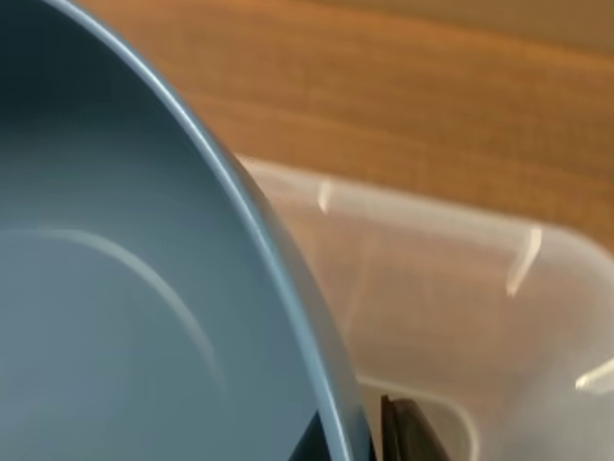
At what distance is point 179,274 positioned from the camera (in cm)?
13.1

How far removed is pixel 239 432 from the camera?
12.2 cm

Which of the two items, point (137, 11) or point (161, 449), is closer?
point (161, 449)

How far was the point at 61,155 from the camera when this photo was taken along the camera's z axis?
14.1cm

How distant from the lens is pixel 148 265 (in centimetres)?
13.4

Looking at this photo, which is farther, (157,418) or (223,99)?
(223,99)

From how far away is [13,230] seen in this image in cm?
14.8

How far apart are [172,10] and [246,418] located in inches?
13.53

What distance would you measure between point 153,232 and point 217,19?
0.298 m

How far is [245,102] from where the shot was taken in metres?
0.358

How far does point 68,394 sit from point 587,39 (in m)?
0.354

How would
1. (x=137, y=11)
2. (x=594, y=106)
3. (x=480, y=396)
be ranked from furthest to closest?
(x=137, y=11), (x=594, y=106), (x=480, y=396)

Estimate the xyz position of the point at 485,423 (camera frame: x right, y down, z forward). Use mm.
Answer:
(77, 83, 251)

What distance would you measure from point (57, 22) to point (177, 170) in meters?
0.036

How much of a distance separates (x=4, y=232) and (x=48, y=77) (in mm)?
41

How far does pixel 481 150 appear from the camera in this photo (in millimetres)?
330

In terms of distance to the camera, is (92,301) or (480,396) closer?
(92,301)

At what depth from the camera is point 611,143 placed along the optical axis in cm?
32.7

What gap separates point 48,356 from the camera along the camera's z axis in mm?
141

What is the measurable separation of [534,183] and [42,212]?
0.256m

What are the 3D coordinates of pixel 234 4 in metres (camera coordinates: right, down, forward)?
(-0.048, -0.153, 0.401)

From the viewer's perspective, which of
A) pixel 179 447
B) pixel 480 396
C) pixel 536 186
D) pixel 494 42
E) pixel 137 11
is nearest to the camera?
pixel 179 447

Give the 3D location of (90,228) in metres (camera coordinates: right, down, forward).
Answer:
(-0.048, -0.001, 0.140)
